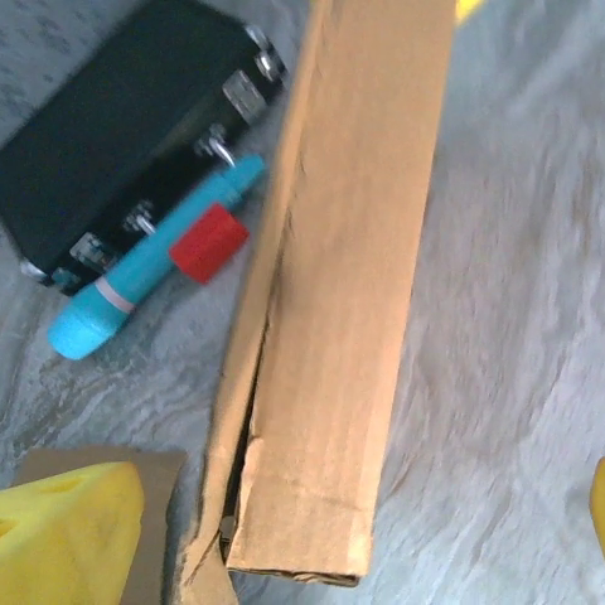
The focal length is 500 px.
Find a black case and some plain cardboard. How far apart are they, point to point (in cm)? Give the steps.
Black case: pixel (183, 76), depth ~ 44.1 cm
Plain cardboard: pixel (158, 466), depth ~ 35.8 cm
Difference across the image ~ 32.3 cm
Depth difference = 44.1 - 35.8 = 8.3 cm
Straight-line distance = sqrt(difference across the image**2 + depth difference**2) = sqrt(32.3**2 + 8.3**2) = 33.3 cm
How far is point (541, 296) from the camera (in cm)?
31.0
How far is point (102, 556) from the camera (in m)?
0.08
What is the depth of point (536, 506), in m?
0.27
